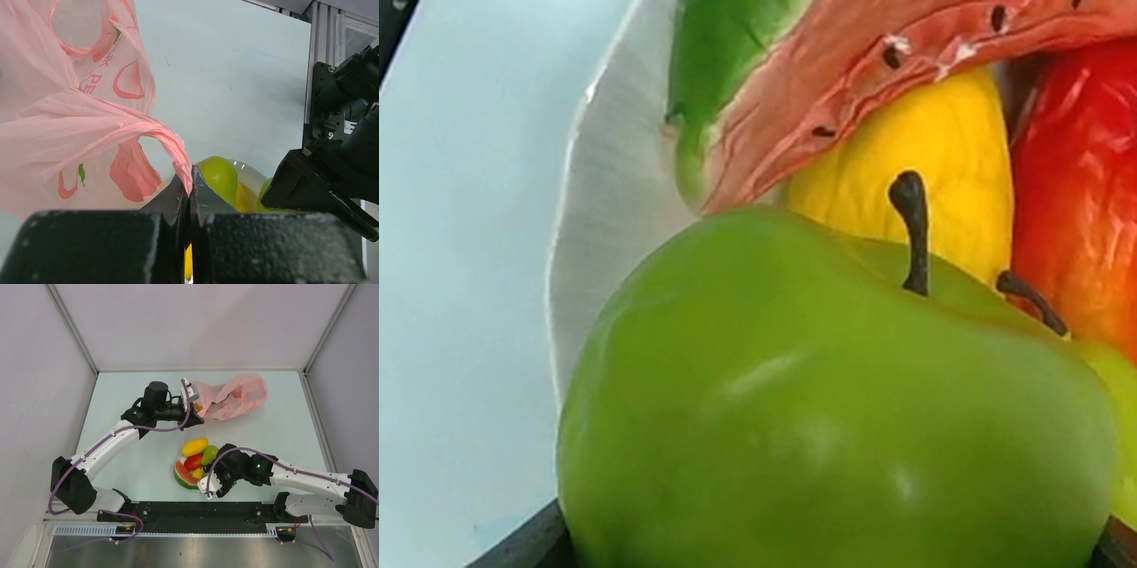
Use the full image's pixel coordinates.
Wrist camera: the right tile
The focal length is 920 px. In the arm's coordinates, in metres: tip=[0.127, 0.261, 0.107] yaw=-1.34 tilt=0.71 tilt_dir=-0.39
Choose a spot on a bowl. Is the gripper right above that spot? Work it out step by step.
Bowl: at (606, 97)
Spot straight below the gripper: (831, 514)
Error right in the image ~ -0.019 m
Error up in the image ~ 0.064 m
Image right, in the arm's axes = (cos(yaw), sin(yaw)) = (cos(-1.34), sin(-1.34)) = (0.229, -0.973)
Image up, in the arm's axes = (-sin(yaw), cos(yaw)) = (0.973, 0.229)
Move = error right * image right + error up * image up = -0.019 * (0.229, -0.973) + 0.064 * (0.973, 0.229) = (0.058, 0.033) m
Target = tip + move = (0.127, 0.261) + (0.058, 0.033) = (0.185, 0.294) m
Length of the move = sqrt(0.058**2 + 0.033**2) = 0.067 m
Lined up (within 0.02 m)? 0.067 >= 0.02, so no
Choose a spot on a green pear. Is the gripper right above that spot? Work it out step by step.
Green pear: at (829, 474)
Spot straight below the gripper: (831, 514)
Error right in the image ~ -0.018 m
Error up in the image ~ 0.025 m
Image right, in the arm's axes = (cos(yaw), sin(yaw)) = (cos(-1.34), sin(-1.34)) = (0.229, -0.973)
Image up, in the arm's axes = (-sin(yaw), cos(yaw)) = (0.973, 0.229)
Move = error right * image right + error up * image up = -0.018 * (0.229, -0.973) + 0.025 * (0.973, 0.229) = (0.020, 0.023) m
Target = tip + move = (0.127, 0.261) + (0.020, 0.023) = (0.147, 0.284) m
Length of the move = sqrt(0.020**2 + 0.023**2) = 0.030 m
Lined up (within 0.02 m)? 0.030 >= 0.02, so no
